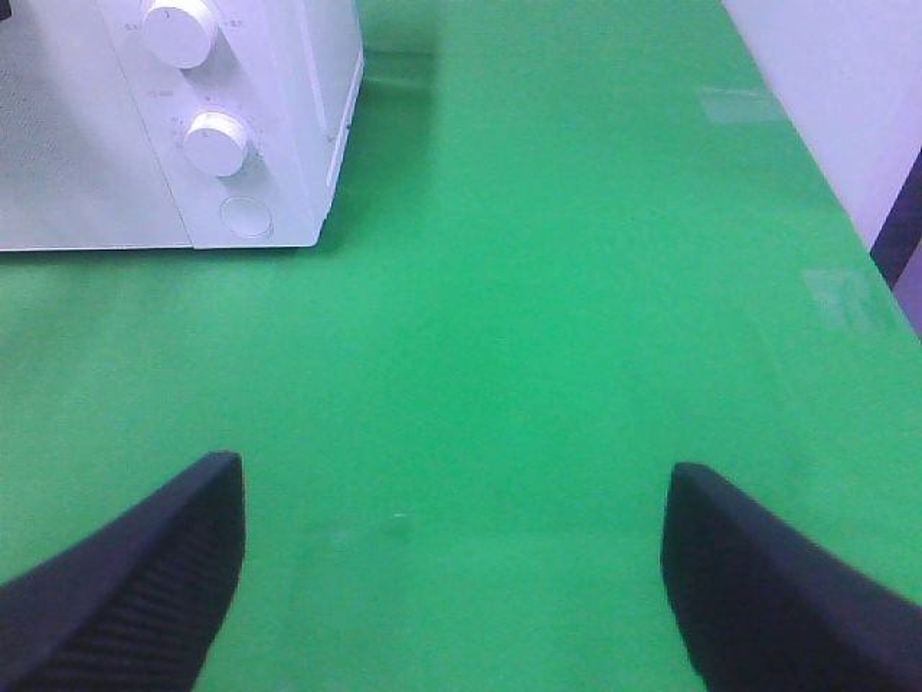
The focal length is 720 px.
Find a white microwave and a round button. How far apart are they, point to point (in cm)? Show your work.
White microwave: pixel (167, 123), depth ≈ 44.7 cm
Round button: pixel (177, 28), depth ≈ 39.1 cm
Offset across the image ≈ 4.6 cm
Depth offset = 44.7 - 39.1 = 5.6 cm
Total distance = sqrt(offset across the image^2 + depth offset^2) = sqrt(4.6^2 + 5.6^2) = 7.2 cm
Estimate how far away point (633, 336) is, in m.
0.468
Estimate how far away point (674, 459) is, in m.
0.404
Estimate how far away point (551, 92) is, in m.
0.682
